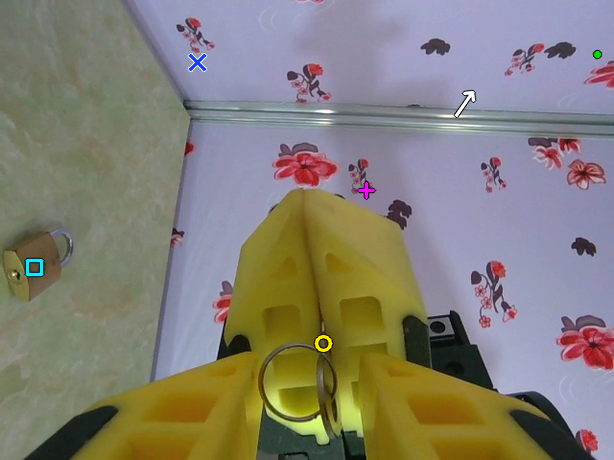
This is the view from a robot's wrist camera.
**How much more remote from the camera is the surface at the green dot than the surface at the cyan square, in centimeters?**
23.7

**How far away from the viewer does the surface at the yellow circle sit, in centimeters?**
9.2

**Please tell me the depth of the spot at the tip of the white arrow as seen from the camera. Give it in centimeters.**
64.3

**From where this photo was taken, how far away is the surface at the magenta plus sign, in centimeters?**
69.5

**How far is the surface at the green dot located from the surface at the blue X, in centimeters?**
60.5

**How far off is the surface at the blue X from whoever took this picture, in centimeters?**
60.5

